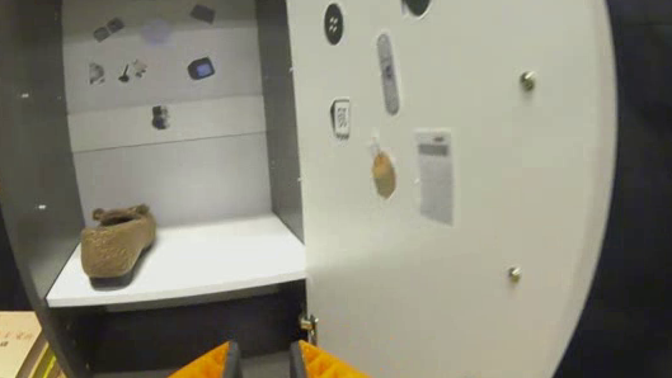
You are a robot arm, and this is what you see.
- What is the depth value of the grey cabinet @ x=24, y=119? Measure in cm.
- Looks like 38.6 centimetres.
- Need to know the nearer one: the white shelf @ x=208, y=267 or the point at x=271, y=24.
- The white shelf @ x=208, y=267 sits closer.
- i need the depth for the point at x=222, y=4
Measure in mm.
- 651 millimetres or so.
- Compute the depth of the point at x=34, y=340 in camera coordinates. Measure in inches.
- Estimated at 20.7 inches.
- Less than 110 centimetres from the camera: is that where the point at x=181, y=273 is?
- Yes.
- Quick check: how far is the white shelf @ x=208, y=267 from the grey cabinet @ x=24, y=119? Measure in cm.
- Around 31.5 centimetres, point to point.
